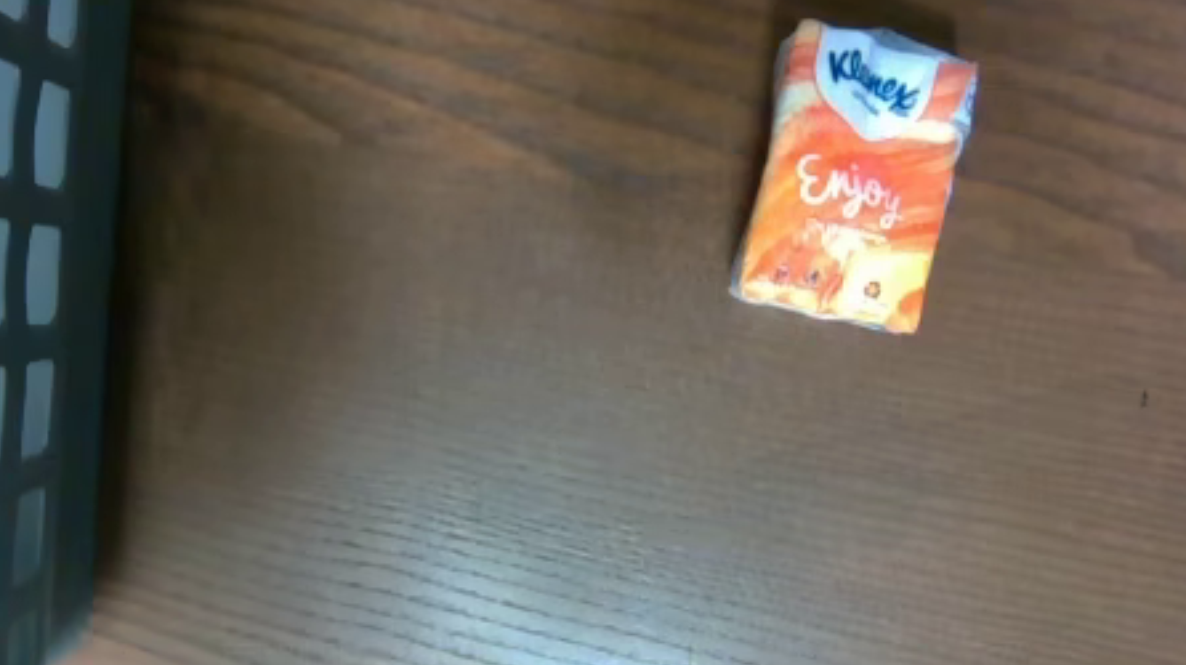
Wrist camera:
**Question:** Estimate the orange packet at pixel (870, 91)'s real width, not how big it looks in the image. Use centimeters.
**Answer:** 4.9 cm.

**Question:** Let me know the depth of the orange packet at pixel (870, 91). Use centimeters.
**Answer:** 22.7 cm.

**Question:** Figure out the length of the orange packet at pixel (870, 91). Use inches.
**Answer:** 3.0 in.

